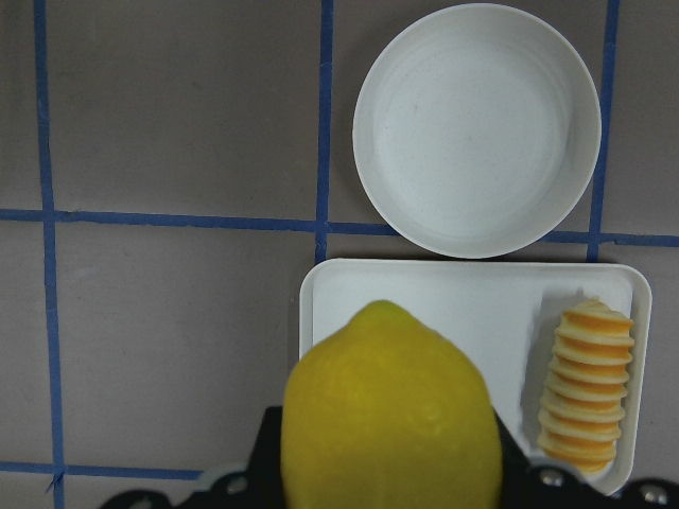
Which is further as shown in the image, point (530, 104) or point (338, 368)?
point (530, 104)

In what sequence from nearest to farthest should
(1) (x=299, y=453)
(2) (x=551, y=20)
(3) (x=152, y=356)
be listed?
(1) (x=299, y=453), (2) (x=551, y=20), (3) (x=152, y=356)

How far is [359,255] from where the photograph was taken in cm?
43.5

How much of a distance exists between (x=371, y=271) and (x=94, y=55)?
0.30 m

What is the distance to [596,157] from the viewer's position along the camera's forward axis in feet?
1.30

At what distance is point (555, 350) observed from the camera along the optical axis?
0.42 meters

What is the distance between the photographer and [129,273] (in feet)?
1.44

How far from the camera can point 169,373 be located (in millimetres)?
451

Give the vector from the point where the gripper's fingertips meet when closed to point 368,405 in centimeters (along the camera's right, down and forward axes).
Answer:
(-0.5, -2.1, -4.1)

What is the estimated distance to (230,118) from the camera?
0.42 metres

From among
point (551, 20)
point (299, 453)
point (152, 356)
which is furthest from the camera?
point (152, 356)

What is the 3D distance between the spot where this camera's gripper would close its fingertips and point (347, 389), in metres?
0.05

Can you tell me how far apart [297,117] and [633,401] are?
0.39 metres

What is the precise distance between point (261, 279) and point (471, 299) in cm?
18.7

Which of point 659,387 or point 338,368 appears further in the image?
point 659,387

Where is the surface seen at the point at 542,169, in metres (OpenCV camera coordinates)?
(0.171, -0.073, 0.419)

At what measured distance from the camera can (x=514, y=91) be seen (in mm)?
411

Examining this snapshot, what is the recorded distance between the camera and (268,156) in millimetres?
423

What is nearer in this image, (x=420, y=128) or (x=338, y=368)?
(x=338, y=368)

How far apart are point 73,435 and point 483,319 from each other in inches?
15.47

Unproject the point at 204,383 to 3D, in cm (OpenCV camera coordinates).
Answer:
(-12.6, 11.8, 45.2)

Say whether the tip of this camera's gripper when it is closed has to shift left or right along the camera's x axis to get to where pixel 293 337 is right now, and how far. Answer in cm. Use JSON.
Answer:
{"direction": "left", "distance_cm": 5.5}

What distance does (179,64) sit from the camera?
0.41m

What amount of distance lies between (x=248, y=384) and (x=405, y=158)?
0.808 feet

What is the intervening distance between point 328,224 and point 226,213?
0.09 m

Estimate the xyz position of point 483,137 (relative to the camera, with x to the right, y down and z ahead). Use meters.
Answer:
(0.119, -0.099, 0.417)

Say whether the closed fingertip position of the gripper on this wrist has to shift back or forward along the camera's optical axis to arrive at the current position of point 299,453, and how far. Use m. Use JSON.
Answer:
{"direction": "back", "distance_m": 0.039}
